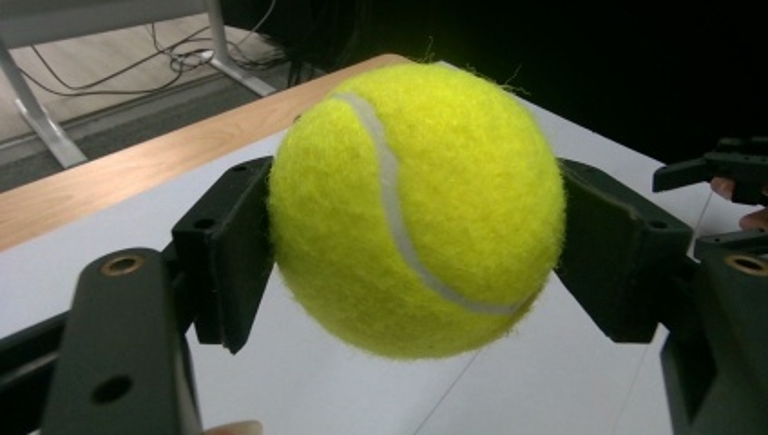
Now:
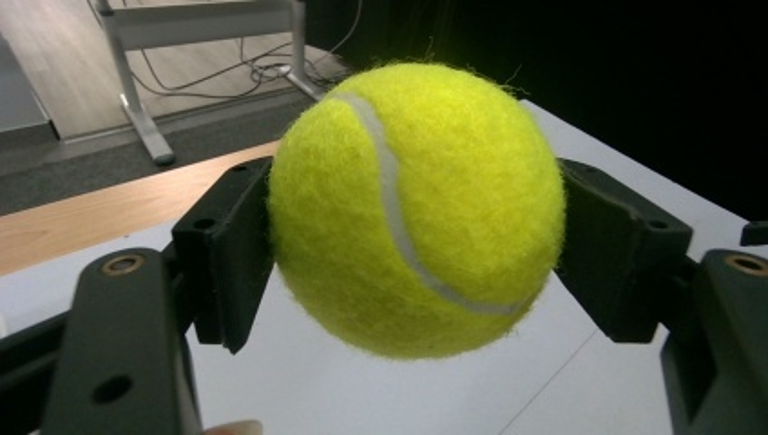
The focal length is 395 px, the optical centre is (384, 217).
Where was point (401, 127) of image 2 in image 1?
moved
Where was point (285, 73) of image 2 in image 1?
[208, 59]
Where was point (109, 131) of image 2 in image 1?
[8, 143]
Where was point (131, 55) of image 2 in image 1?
[18, 53]
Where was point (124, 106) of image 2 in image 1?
[22, 112]
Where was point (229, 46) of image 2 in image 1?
[140, 34]
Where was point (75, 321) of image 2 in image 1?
on the gripper
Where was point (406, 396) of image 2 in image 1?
[301, 418]
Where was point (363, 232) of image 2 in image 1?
moved
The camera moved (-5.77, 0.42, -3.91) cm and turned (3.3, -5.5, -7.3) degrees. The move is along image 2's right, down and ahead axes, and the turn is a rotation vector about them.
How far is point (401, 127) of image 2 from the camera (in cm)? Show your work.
Same point in image 1: it moved, so can't triangulate
Estimated depth: about 6.1 cm
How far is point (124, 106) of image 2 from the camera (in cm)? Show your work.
Same point in image 1: (22, 112)
Lens distortion: small
With the camera's turn undone = (22, 112) rotated by (-3.3, 5.5, 7.3) degrees = (104, 104)
Disparity in x = 104 - 124 = -20 px
Pixels from centre = 104 - 384 = -280 px
Depth = (focal length * move right - pixels from centre * move ahead) / disparity = (395 * (-5.77) - (-280) * (-3.91)) / (-20) = (-2279.15 - 1094.8) / (-20) = -3373.95 / (-20) = 168.7 cm
